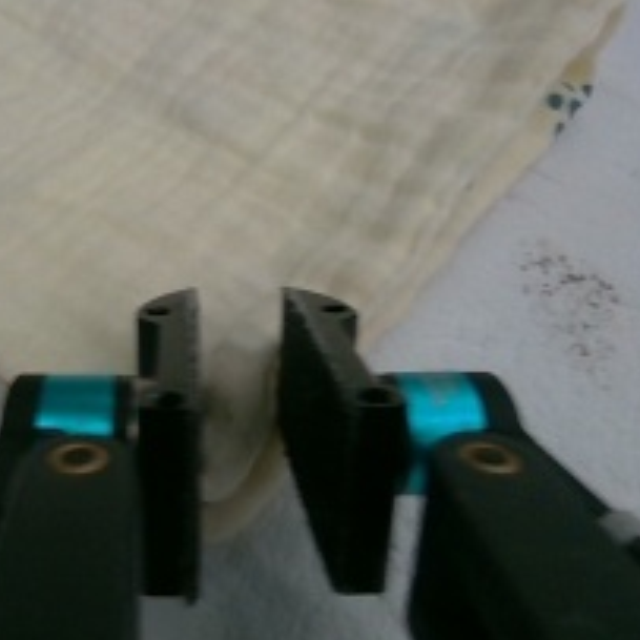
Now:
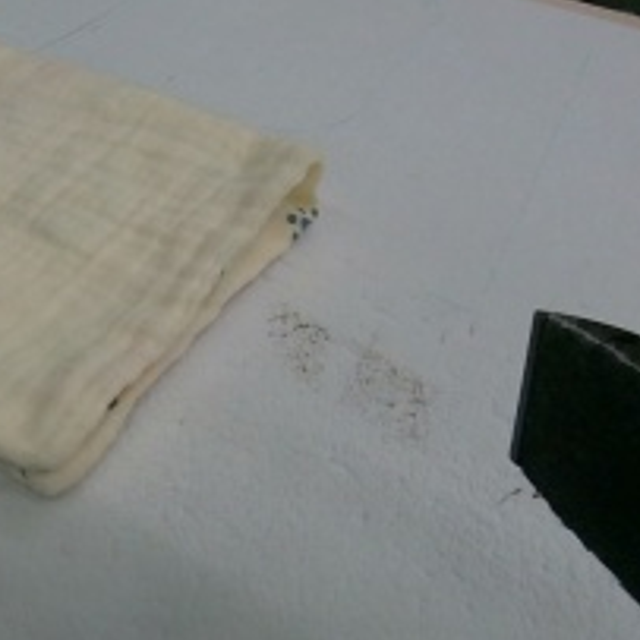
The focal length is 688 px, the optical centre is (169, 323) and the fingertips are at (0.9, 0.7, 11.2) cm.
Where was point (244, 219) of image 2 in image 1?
[502, 100]
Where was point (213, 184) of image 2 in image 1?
[441, 45]
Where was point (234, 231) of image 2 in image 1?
[488, 120]
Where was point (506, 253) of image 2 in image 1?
out of view
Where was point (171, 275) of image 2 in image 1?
[385, 190]
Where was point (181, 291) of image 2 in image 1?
[402, 216]
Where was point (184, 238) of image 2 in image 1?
[402, 130]
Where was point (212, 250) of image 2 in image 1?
[453, 151]
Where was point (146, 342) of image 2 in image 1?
[349, 297]
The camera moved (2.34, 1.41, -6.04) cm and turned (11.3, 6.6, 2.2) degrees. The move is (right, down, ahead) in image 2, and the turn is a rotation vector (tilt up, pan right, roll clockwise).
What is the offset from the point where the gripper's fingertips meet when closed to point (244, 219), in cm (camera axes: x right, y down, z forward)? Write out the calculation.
In image 1: (502, 100)
Lens distortion: small
With the camera's turn undone = (502, 100) rotated by (-11.3, -6.6, -2.2) degrees = (392, 239)
Disparity in x = 392 - 244 = 148 px
Pixels from centre = 392 - 169 = 223 px
Depth = (focal length * move right - pixels from centre * move ahead) / disparity = (688 * 2.34 - 223 * (-6.04)) / 148 = (1609.92 - (-1346.92)) / 148 = 2956.84 / 148 = 20.0 cm
Right of the camera = (x - centre x) * depth / focal length = (244 - 169) * 20.0 / 688 = 2.2 cm
Down from the camera = (y - centre y) * depth / focal length = (219 - 323) * 20.0 / 688 = -3.0 cm
From the fingertips = (right, down, depth) - fingertips = (2.2, -3.0, 20.0) - (0.9, 0.7, 11.2) = (1.3, -3.7, 8.8) cm
Is that point where the fingertips would close? no
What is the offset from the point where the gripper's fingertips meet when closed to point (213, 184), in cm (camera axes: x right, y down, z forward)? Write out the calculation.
In image 1: (441, 45)
Lens distortion: small
With the camera's turn undone = (441, 45) rotated by (-11.3, -6.6, -2.2) degrees = (333, 192)
Disparity in x = 333 - 213 = 120 px
Pixels from centre = 333 - 169 = 164 px
Depth = (focal length * move right - pixels from centre * move ahead) / disparity = (688 * 2.34 - 164 * (-6.04)) / 120 = (1609.92 - (-990.56)) / 120 = 2600.48 / 120 = 21.7 cm
Right of the camera = (x - centre x) * depth / focal length = (213 - 169) * 21.7 / 688 = 1.4 cm
Down from the camera = (y - centre y) * depth / focal length = (184 - 323) * 21.7 / 688 = -4.4 cm
From the fingertips = (right, down, depth) - fingertips = (1.4, -4.4, 21.7) - (0.9, 0.7, 11.2) = (0.5, -5.1, 10.5) cm
Is that point where the fingertips would close? no
